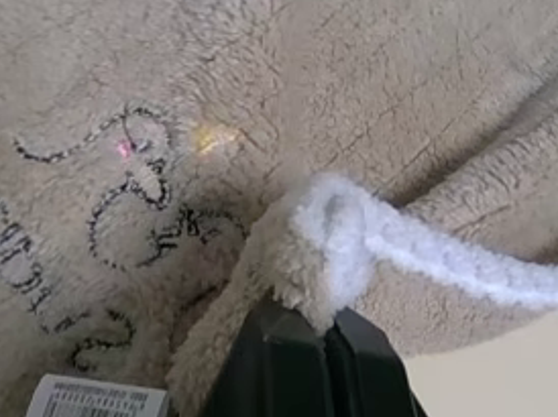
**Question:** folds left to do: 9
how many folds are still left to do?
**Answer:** there are 9 folds left to do.

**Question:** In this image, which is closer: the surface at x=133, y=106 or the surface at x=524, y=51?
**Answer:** The surface at x=133, y=106.

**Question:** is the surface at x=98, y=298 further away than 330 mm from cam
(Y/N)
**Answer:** N.

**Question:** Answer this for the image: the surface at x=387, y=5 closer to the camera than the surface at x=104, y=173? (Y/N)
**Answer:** N.

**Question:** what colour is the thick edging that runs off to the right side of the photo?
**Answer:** white, slightly bluish

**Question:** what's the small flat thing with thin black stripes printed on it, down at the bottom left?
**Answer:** it's a tag with a barcode on it.

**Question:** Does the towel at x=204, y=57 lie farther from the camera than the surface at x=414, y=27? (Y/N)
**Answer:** N.

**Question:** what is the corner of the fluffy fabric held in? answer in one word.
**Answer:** gripper

